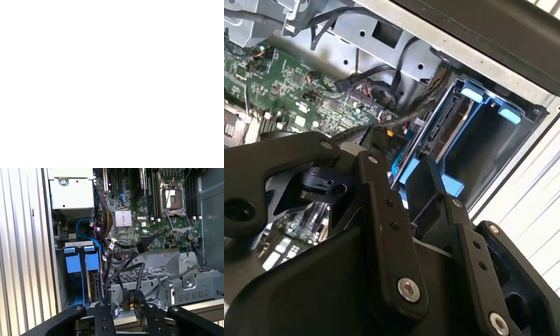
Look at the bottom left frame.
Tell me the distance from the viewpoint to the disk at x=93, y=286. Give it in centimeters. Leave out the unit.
23.2
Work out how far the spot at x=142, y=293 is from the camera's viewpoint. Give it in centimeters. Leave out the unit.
14.5
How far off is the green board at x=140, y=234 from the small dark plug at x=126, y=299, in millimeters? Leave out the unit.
254
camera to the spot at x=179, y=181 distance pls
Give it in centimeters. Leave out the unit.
39.6
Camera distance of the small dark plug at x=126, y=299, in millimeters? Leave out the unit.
158
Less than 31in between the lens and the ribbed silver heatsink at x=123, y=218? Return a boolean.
True
